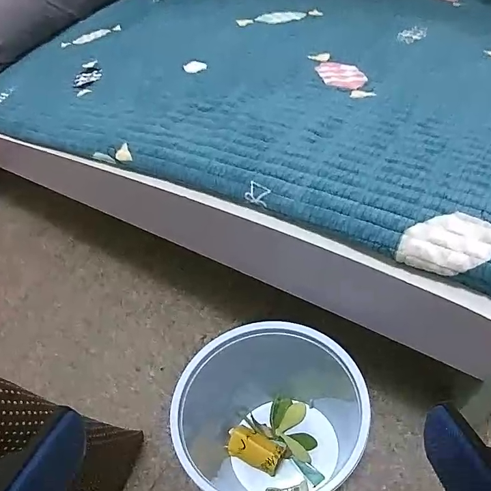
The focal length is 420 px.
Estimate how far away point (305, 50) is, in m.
0.636
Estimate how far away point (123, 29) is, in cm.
86.1
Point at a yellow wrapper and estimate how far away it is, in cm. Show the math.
Pixel: (249, 446)
Edges: (229, 436), (279, 461)
Size in the image = sqrt((279 - 229)^2 + (461 - 436)^2) = 56 px
Physical size: about 9.3 cm
Distance from the camera = focal length * physical size / size in the image = 420 * 9.3 / 56 = 69.8 cm
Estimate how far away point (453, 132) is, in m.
0.458
